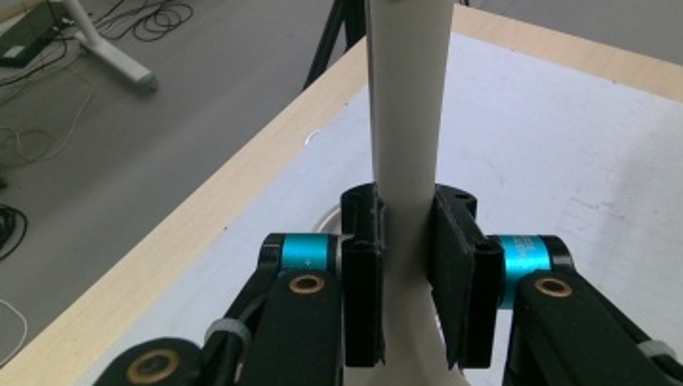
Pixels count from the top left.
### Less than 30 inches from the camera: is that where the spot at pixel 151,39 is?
no

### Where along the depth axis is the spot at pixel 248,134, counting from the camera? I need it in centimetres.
That's 137.6 centimetres.

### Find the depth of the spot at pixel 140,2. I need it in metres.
Its depth is about 1.963 metres.

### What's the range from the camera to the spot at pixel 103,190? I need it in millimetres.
It's roughly 1296 millimetres from the lens.

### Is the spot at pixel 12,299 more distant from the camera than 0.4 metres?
yes

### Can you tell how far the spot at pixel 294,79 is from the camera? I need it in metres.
That's 1.527 metres.

